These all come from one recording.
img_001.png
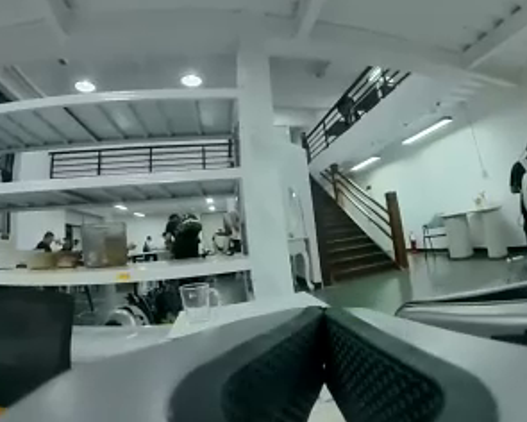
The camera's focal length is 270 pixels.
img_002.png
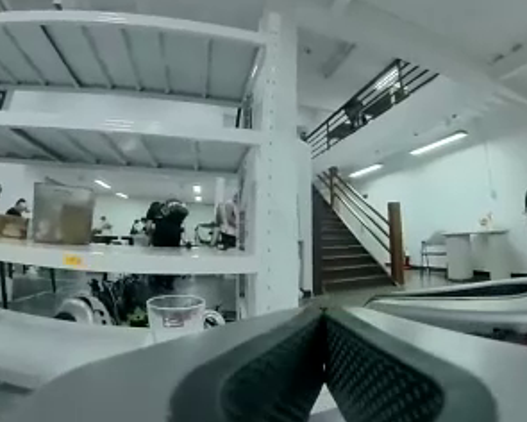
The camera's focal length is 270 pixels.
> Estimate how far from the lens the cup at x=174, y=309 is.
0.35 meters
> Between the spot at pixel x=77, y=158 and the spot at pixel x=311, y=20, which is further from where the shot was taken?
the spot at pixel x=311, y=20
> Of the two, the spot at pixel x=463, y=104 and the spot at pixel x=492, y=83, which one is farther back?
the spot at pixel x=463, y=104
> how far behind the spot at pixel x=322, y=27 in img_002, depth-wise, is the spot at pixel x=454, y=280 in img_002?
1.77 meters
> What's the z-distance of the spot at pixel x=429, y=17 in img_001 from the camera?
1.75 meters
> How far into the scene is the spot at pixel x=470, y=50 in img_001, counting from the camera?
2.09 meters
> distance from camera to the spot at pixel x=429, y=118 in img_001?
3.92 meters
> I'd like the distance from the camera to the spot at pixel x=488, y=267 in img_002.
2.97 meters
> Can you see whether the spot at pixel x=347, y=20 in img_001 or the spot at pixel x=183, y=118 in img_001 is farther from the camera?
the spot at pixel x=347, y=20 in img_001
